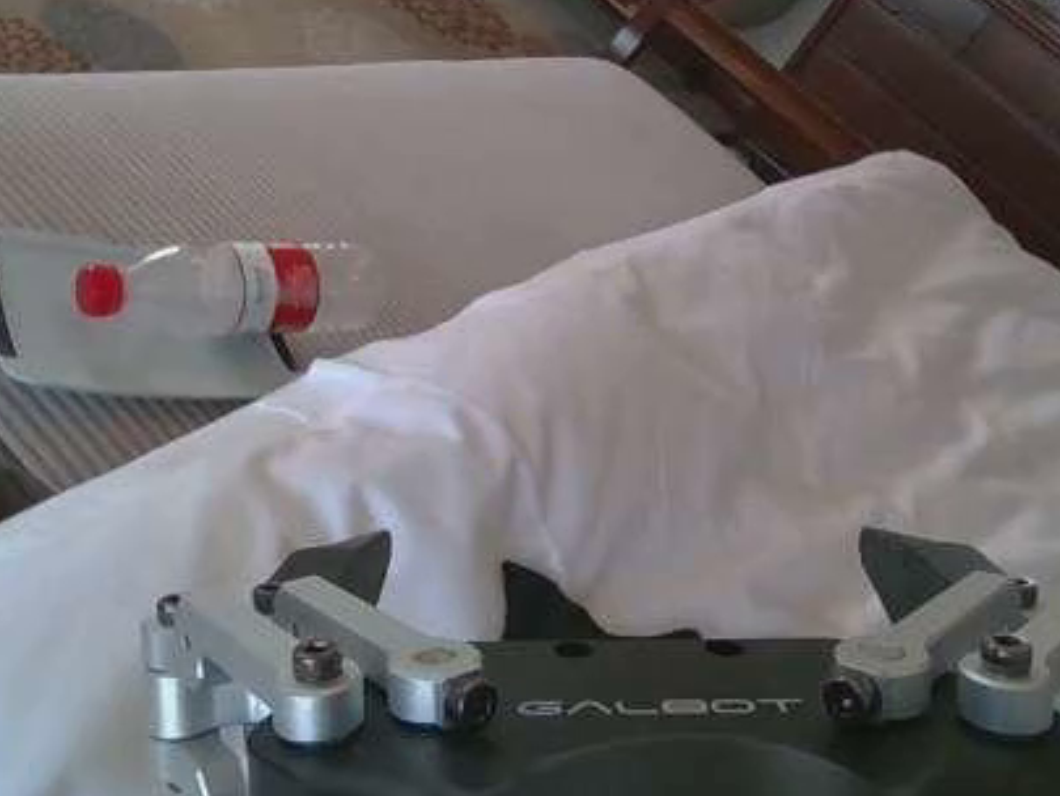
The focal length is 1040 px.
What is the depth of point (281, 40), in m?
2.14
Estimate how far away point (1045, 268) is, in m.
1.53
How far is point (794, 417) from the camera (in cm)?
70.4
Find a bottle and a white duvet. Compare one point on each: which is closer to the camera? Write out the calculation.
Bottle: at (244, 286), depth ≈ 67.0 cm
White duvet: at (676, 420), depth ≈ 56.9 cm
Depths: 56.9 < 67.0
Closer to the camera: white duvet
